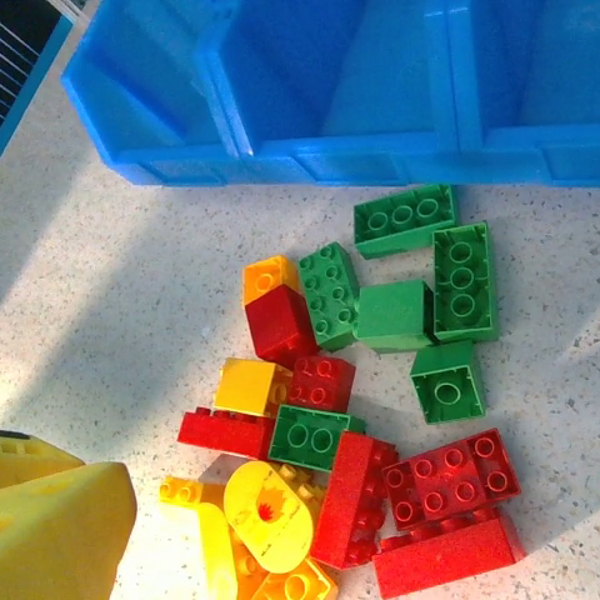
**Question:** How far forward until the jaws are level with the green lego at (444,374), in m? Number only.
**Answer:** 0.15

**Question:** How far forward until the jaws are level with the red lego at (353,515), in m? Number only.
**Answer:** 0.10

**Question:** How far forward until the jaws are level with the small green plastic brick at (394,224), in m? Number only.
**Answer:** 0.23

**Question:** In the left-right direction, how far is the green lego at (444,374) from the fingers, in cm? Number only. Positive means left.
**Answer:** -4

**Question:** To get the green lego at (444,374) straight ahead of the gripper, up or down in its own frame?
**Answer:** down

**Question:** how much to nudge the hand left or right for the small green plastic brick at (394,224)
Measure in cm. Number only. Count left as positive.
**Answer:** -2

